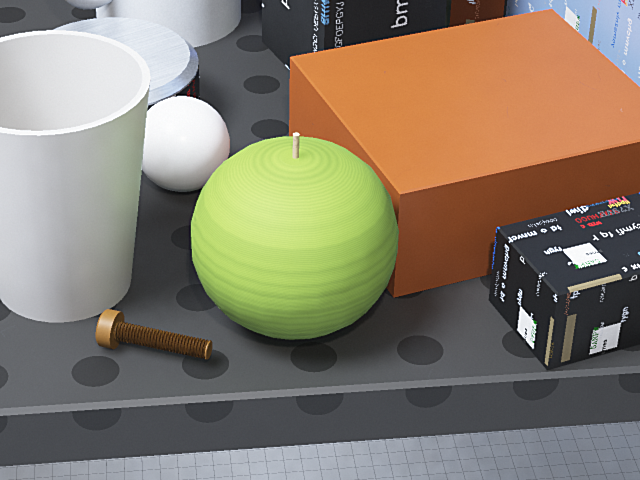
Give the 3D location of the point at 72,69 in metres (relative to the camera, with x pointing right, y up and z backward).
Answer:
(-0.101, 0.069, -0.650)

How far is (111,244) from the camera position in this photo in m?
0.633

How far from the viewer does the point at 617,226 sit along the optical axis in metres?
0.644

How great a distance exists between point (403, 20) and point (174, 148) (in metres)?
0.152

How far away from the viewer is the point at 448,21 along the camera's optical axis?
0.865 m

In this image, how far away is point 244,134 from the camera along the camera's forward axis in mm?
767

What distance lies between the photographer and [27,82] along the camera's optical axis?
0.651 meters

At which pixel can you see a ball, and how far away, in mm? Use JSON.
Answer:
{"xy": [183, 143], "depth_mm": 697}

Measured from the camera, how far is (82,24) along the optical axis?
780 mm

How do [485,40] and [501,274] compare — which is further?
[485,40]

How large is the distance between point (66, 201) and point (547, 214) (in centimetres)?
20.3

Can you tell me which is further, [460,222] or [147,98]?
[460,222]

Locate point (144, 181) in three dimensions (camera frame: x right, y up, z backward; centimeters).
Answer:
(-8.0, 2.7, -73.2)

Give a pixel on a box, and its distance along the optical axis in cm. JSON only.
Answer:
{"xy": [474, 132], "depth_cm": 67.2}

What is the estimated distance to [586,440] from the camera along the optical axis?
1.911m

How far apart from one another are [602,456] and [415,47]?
124.4 cm

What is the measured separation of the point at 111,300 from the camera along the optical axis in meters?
0.653

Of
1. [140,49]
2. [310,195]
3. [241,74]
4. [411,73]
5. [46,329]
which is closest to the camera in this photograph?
[310,195]

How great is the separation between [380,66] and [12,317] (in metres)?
0.199
